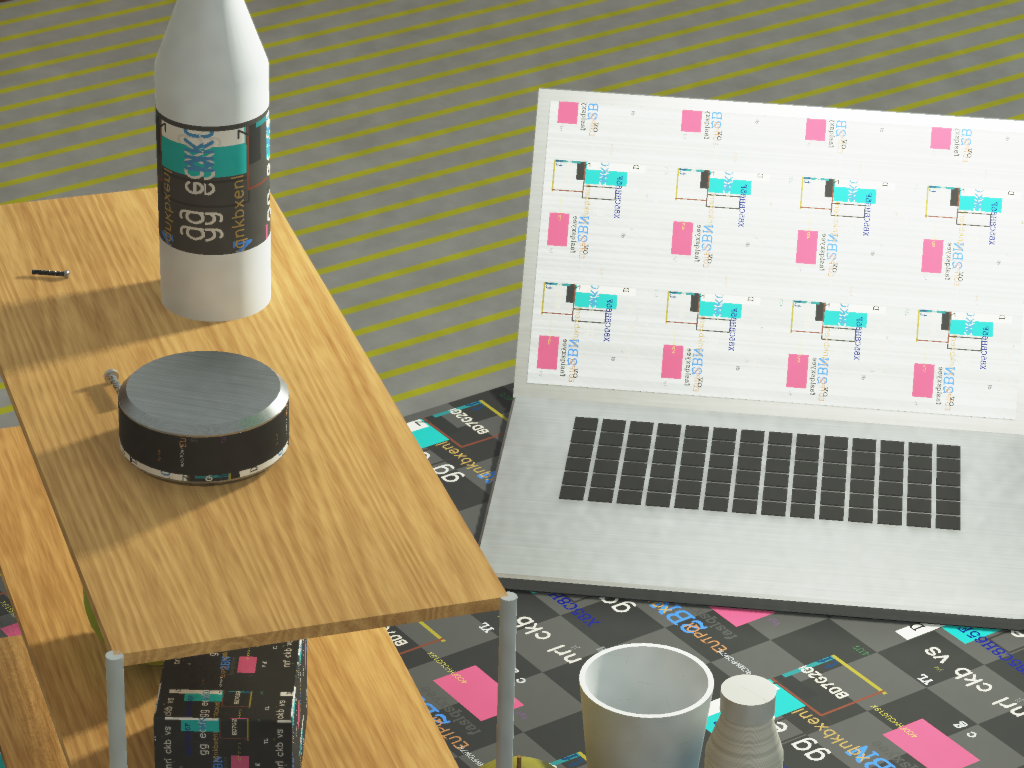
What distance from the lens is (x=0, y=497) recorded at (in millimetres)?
1968

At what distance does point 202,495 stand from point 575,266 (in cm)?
74.0

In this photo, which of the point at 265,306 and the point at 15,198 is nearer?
the point at 265,306

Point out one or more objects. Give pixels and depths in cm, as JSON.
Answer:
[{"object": "box", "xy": [233, 709], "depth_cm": 165.3}, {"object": "can", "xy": [203, 418], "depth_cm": 168.4}]

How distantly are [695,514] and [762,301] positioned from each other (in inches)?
7.84

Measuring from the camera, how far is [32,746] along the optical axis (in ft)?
6.579

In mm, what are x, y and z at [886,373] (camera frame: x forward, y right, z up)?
(2363, 258, 7)

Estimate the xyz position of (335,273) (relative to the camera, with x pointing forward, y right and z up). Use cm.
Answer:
(459.2, -23.6, 14.8)

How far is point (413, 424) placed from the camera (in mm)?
2368

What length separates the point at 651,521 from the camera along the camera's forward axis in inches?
88.09

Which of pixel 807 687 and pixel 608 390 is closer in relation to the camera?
pixel 807 687

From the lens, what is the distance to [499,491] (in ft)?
7.437

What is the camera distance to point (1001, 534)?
223.3 cm

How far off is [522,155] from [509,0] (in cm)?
58.7

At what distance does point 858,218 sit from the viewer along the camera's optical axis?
7.794 ft

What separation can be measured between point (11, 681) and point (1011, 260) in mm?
759

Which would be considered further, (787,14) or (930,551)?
(787,14)

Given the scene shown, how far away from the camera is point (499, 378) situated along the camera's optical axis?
4344 millimetres
